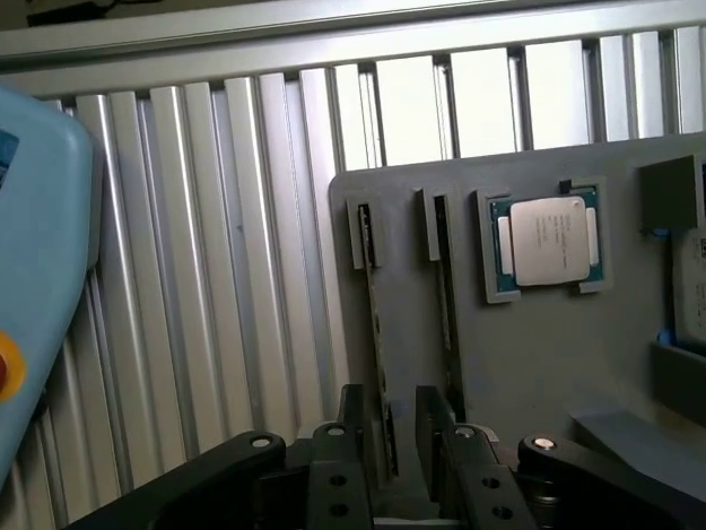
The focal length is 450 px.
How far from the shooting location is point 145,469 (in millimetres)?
247

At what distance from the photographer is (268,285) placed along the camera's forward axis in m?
0.244

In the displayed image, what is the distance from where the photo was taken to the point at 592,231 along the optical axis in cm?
21.9

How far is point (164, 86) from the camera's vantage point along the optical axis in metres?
0.239

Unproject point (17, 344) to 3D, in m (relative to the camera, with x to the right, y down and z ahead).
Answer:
(-0.159, 0.037, 0.208)

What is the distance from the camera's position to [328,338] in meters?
0.244

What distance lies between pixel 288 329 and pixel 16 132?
159mm

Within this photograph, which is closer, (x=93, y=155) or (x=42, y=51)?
(x=93, y=155)

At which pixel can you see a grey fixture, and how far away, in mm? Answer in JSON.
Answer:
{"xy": [525, 368], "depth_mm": 236}

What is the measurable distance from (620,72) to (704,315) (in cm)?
13.2

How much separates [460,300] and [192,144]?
0.546ft

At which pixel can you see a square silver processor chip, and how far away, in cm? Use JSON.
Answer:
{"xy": [545, 241], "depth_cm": 21.8}

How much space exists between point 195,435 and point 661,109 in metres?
0.312

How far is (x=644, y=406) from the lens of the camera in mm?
236

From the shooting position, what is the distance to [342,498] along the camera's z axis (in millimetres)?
78

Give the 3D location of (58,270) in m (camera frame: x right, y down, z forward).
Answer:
(-0.139, 0.003, 0.207)

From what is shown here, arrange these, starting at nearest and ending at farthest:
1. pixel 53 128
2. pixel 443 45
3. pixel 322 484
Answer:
1. pixel 322 484
2. pixel 53 128
3. pixel 443 45

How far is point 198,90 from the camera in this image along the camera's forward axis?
9.40 inches

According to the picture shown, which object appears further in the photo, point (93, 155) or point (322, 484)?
point (93, 155)
